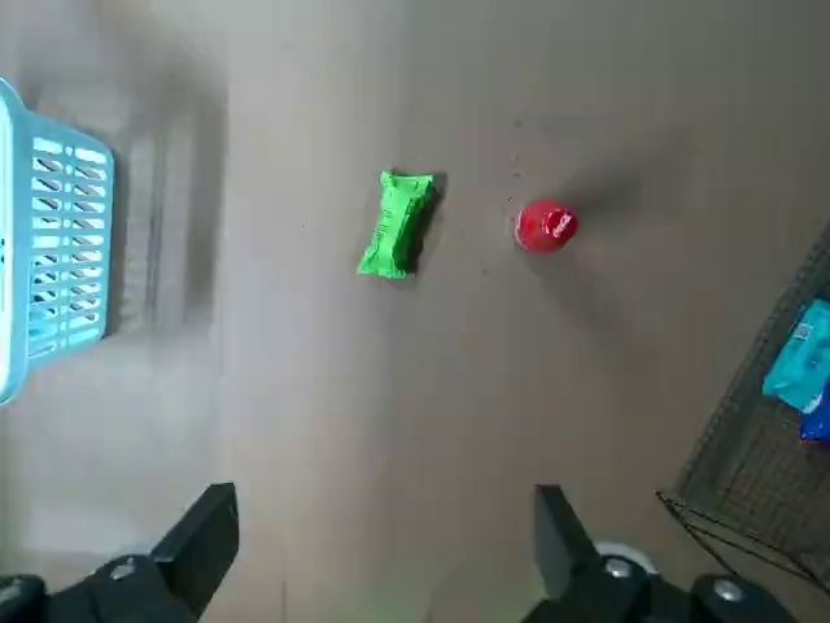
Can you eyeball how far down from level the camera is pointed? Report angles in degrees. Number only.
80

